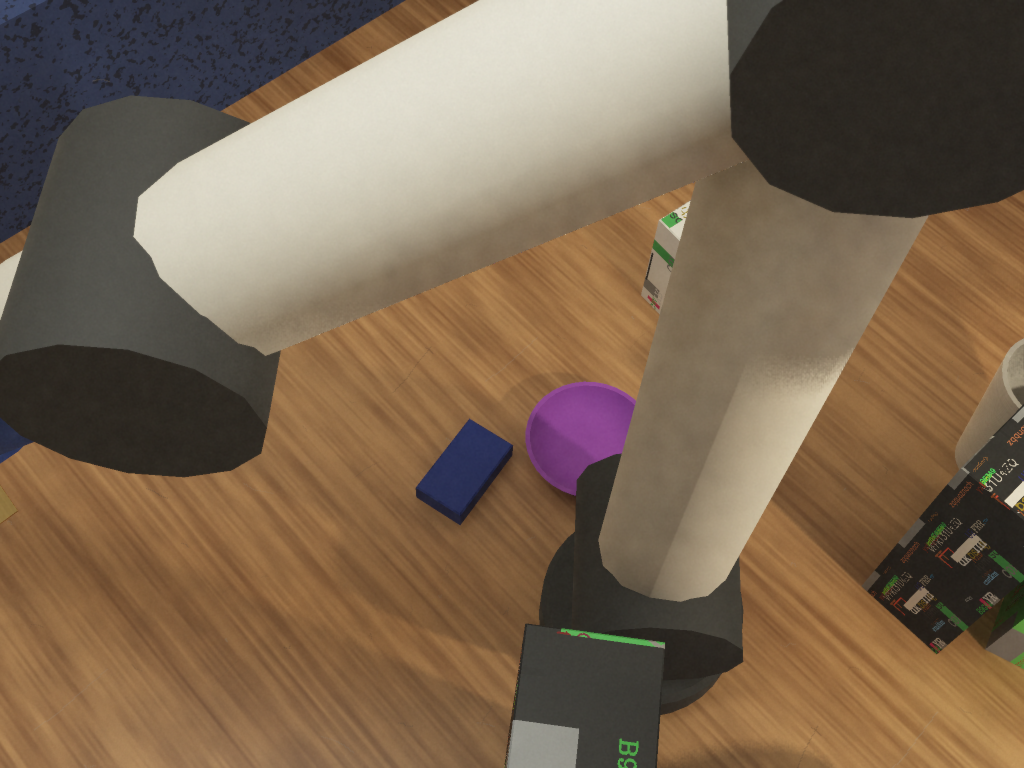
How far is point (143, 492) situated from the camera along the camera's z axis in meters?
0.768

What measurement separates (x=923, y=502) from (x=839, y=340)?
43.5cm

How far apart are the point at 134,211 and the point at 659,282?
1.627ft

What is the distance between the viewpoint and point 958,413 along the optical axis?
0.820 metres

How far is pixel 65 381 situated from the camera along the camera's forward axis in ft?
1.235

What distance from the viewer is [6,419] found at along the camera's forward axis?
0.402 meters

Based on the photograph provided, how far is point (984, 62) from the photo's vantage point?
0.258m

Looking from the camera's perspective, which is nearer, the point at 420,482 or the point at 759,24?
the point at 759,24

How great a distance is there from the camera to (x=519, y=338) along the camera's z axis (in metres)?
0.836

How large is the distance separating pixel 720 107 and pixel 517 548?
1.637 feet

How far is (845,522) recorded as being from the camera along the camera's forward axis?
0.777 m

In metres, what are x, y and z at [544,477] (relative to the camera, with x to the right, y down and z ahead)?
(0.021, 0.059, 0.762)

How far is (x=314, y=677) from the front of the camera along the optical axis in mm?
714

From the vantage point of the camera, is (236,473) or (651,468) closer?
(651,468)

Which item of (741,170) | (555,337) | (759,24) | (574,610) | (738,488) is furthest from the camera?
(555,337)

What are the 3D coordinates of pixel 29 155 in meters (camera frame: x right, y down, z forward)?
(-0.331, -0.157, 0.822)

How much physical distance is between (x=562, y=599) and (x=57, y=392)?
38.9 centimetres
